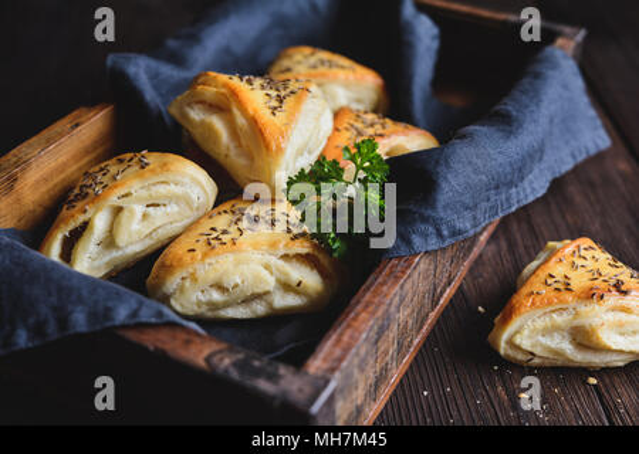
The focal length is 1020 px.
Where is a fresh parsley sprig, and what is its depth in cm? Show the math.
Location: (342, 192)
Edges: (314, 237), (374, 141)
Apparent span = √((374 − 314)² + (237 − 141)²) = 113 px
True span ≈ 5.4 cm
Depth = focal length × true span / apparent span = 1020 × 5.4 / 113 = 48.7 cm
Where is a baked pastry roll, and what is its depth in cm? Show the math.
Location: (244, 266)
Edges: (151, 273), (335, 260)
Apparent span = √((335 − 151)² + (273 − 260)²) = 184 px
True span ≈ 8.6 cm
Depth = focal length × true span / apparent span = 1020 × 8.6 / 184 = 47.7 cm
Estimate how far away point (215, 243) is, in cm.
47.5
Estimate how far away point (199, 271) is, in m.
0.470
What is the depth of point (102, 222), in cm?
49.3
